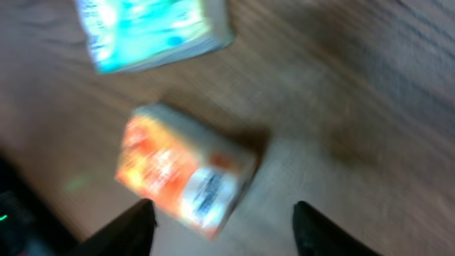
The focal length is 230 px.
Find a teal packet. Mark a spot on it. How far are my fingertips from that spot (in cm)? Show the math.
Where the fingertips would meet: pixel (225, 211), depth ≈ 9.5 cm
Teal packet: pixel (147, 34), depth ≈ 10.5 cm
Forward = object depth − fingertip depth = 10.5 − 9.5 = 1.0 cm
Right of the fingertips ≈ -3.5 cm
Down from the fingertips ≈ -7.7 cm
Total distance = √(forward² + right² + down²) = √(1.0² + (-3.5)² + (-7.7)²) = 8.5 cm
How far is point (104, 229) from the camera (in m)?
0.07
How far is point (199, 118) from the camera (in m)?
0.14
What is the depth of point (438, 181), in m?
0.10
